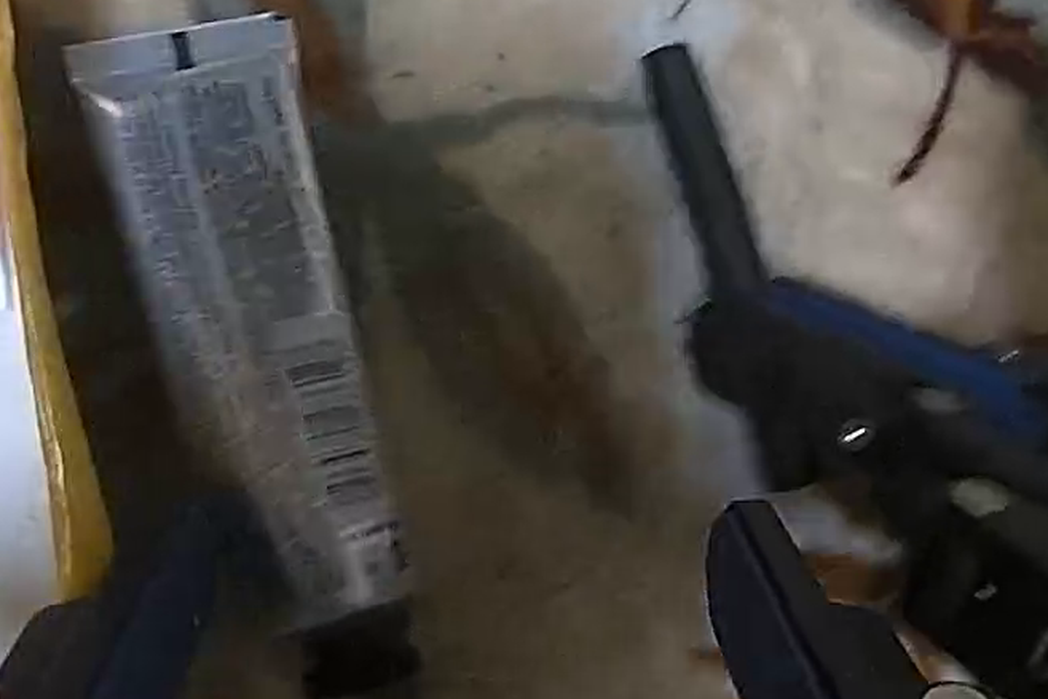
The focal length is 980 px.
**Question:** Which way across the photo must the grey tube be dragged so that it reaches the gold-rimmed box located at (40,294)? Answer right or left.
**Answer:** left

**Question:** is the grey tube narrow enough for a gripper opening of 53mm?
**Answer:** yes

